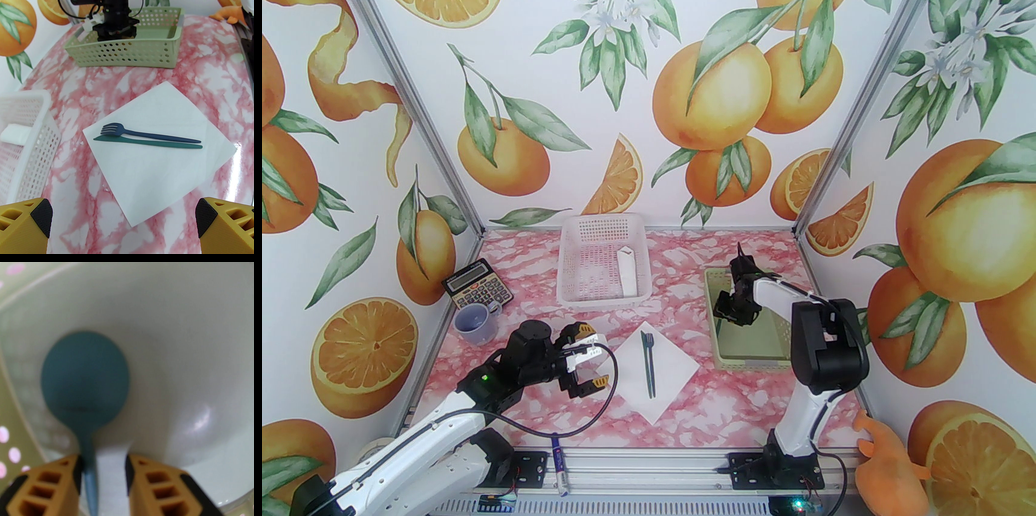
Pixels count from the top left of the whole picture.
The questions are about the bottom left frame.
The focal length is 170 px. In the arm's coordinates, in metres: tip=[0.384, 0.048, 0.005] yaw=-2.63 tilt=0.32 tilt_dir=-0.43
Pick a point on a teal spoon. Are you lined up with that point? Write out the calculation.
Teal spoon: at (84, 379)
Going straight down, the gripper lands at: (107, 462)
Offset right in the image ≈ -0.009 m
Offset up in the image ≈ 0.053 m
Image right, in the arm's axes = (cos(yaw), sin(yaw)) = (cos(-2.63), sin(-2.63)) = (-0.872, -0.490)
Image up, in the arm's axes = (-sin(yaw), cos(yaw)) = (0.490, -0.872)
Move = offset right × image right + offset up × image up = -0.009 × (-0.872, -0.490) + 0.053 × (0.490, -0.872) = (0.034, -0.042) m
Goal = tip + move = (0.384, 0.048) + (0.034, -0.042) = (0.418, 0.006) m
Length of the move = √(0.034² + (-0.042)²) = 0.054 m
Lined up (within 0.02 m)? 0.054 ≥ 0.02, so no
